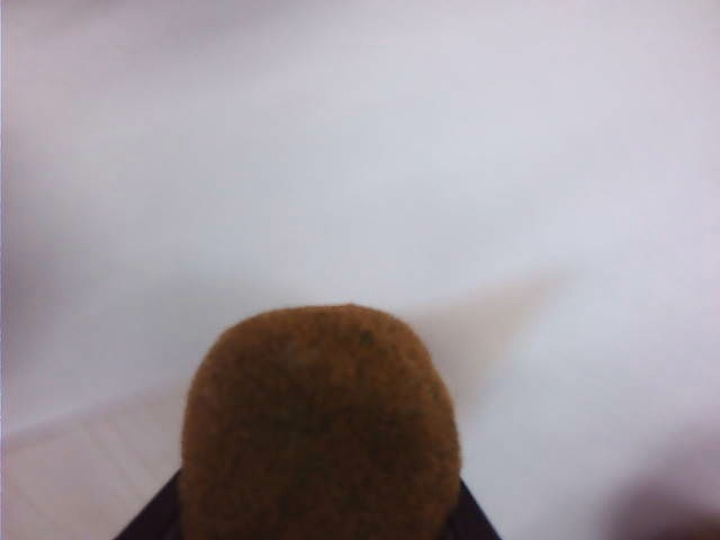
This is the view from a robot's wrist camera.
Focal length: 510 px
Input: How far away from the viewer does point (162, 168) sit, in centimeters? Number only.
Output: 12.5
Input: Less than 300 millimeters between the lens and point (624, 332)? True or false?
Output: true
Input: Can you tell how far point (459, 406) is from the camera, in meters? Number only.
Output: 0.141
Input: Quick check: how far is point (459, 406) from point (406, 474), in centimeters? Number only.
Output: 6.8
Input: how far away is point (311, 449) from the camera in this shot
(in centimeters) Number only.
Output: 7.5
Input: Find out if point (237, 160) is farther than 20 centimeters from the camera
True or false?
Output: false
